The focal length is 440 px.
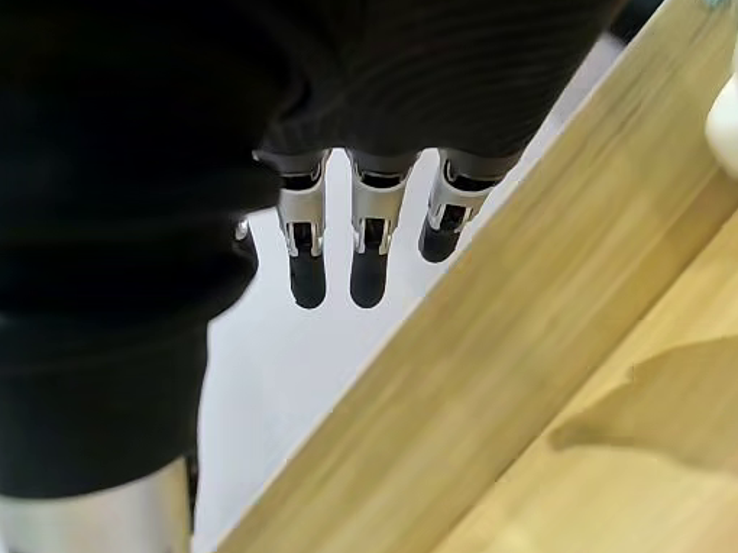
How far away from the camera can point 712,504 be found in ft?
0.28

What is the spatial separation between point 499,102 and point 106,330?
63 millimetres

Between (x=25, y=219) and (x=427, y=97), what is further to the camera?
(x=427, y=97)

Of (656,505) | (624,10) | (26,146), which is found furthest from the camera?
(624,10)

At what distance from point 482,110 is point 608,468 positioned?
10.4 centimetres

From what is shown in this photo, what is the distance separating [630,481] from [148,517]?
0.362 feet

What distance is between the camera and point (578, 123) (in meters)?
0.19

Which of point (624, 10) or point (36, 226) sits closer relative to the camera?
point (36, 226)

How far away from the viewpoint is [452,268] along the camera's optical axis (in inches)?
7.61

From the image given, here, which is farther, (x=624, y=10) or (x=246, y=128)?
(x=624, y=10)

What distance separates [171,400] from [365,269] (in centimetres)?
10.2

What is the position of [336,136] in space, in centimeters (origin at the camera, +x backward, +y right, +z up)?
(-7.6, -0.6, 2.3)

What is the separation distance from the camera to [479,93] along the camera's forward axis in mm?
68

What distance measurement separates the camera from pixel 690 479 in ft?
0.30

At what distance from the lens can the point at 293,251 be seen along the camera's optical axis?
0.14 meters

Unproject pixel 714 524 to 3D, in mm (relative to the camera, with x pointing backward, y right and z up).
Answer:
(-80, 64, -46)

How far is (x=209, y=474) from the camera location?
0.25 metres

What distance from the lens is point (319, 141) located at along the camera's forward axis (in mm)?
77

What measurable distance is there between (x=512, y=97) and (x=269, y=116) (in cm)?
3.8

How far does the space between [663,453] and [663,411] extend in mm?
16

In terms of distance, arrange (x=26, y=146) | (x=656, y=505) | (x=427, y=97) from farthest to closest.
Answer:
(x=656, y=505) > (x=427, y=97) > (x=26, y=146)

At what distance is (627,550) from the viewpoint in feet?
0.30

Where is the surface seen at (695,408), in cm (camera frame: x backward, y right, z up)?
(-10.8, 8.0, -3.3)
